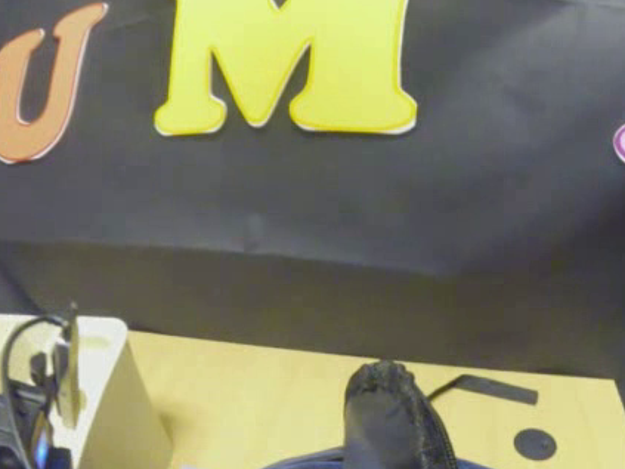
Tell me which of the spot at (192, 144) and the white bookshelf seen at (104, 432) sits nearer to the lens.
Pretty sure it's the white bookshelf seen at (104, 432).

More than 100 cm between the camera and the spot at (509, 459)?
no

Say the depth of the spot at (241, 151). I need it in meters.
Around 0.623 m.

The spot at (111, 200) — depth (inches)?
It's 28.6 in away.

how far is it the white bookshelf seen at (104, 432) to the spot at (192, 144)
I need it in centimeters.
Looks like 41.2 cm.

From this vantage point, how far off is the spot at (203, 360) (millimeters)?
Roughly 739 mm.

